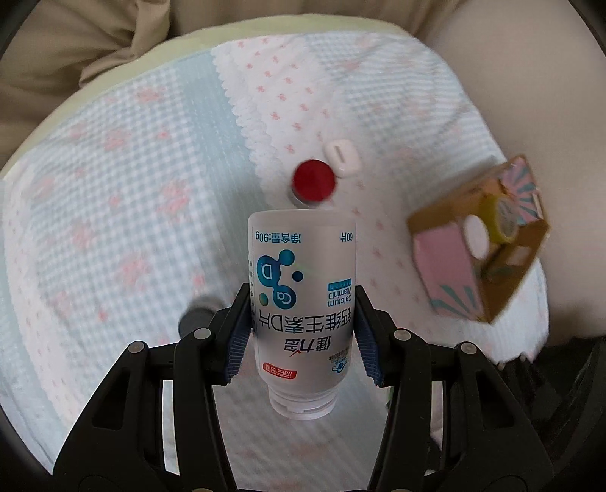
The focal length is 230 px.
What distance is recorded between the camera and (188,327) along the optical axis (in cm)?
21.9

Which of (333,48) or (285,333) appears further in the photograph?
(333,48)

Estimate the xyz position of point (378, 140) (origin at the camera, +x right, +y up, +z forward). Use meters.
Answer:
(0.119, 0.146, 0.335)

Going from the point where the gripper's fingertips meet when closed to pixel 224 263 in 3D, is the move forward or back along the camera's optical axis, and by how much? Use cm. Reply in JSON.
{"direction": "forward", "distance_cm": 13.9}

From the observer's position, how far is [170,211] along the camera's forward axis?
26.1 centimetres

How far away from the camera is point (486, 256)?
13.06 inches

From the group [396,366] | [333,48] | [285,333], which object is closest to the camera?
[396,366]

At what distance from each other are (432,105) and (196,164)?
46.1 cm

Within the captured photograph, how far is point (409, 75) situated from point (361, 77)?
138 mm

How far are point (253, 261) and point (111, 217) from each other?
28.5cm

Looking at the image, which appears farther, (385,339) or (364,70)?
(364,70)

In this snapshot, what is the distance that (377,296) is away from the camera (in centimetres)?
29.3

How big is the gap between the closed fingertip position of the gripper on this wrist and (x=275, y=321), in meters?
0.041

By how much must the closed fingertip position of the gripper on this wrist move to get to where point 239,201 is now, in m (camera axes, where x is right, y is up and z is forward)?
(-0.079, 0.074, 0.152)

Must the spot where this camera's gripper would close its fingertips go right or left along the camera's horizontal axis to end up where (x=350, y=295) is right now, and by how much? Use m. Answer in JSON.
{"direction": "right", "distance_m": 0.021}

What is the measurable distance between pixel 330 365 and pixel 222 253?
0.212 metres

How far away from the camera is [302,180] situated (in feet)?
0.896

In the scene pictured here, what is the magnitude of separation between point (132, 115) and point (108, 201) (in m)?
0.146

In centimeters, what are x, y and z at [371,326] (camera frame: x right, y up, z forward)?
(2.7, -3.6, 8.4)

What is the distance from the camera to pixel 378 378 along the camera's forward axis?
0.064 meters

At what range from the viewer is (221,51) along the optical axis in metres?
0.306

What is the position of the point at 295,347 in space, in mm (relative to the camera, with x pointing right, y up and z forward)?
(-3, -48, 90)

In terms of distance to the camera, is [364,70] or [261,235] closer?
[261,235]

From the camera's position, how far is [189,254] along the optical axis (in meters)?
0.260

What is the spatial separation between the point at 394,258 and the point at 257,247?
26.0cm

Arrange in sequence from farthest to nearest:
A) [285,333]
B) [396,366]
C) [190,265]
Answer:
[190,265] > [285,333] > [396,366]

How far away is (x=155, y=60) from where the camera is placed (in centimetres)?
28.5
